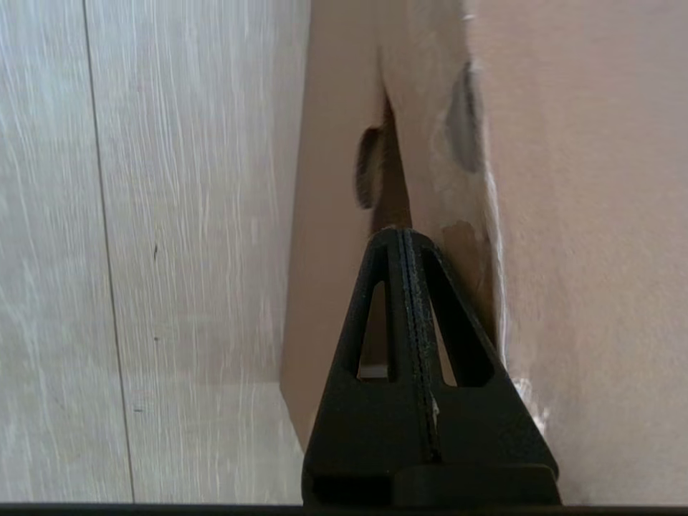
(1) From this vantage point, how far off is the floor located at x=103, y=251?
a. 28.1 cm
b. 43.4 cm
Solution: a
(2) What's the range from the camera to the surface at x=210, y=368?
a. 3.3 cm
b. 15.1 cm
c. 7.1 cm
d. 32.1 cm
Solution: d
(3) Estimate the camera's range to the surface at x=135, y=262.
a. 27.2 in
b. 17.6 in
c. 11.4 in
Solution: c
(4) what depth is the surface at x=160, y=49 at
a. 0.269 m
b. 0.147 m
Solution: a
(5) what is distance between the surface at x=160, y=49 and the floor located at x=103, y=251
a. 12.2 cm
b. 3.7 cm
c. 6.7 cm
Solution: a
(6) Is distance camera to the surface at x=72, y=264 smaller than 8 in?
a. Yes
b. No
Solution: b
